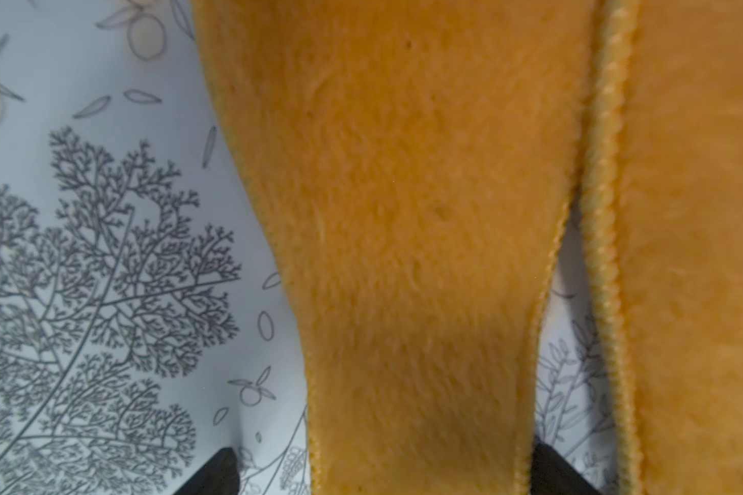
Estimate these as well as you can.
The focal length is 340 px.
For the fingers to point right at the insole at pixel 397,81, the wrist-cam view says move up.
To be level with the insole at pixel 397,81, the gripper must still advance 1.2 cm.
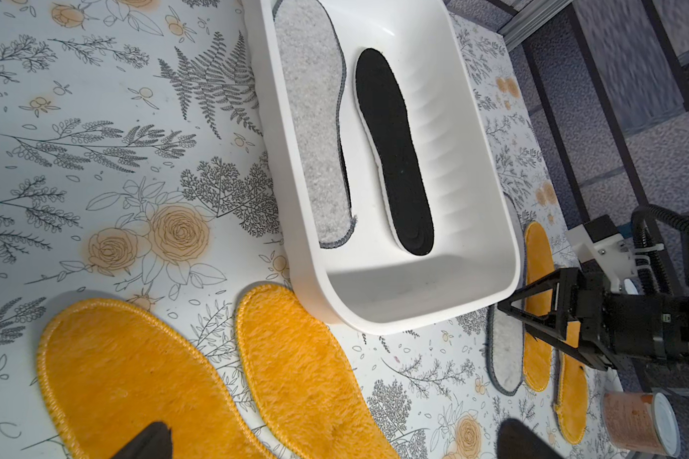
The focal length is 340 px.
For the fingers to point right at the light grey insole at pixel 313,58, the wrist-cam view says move up.
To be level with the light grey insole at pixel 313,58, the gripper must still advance 30.5 cm.
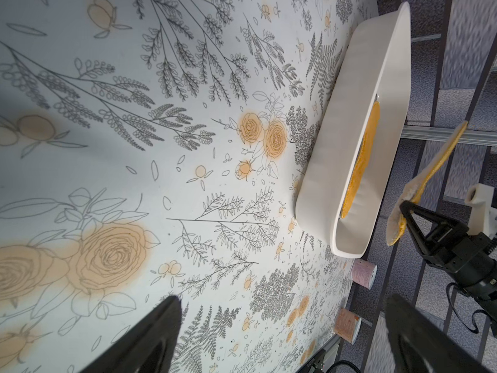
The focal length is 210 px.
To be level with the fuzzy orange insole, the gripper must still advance 32.7 cm.
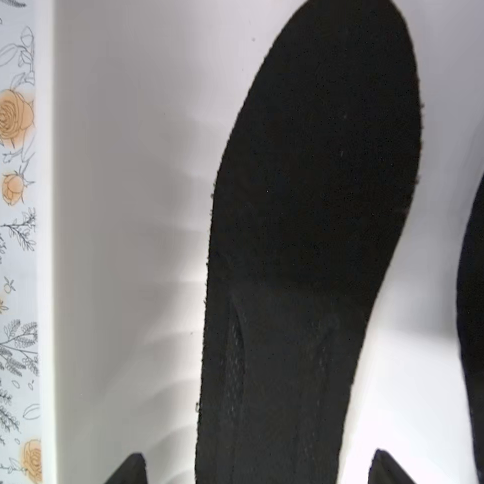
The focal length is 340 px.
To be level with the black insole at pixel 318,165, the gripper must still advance 6.6 cm.
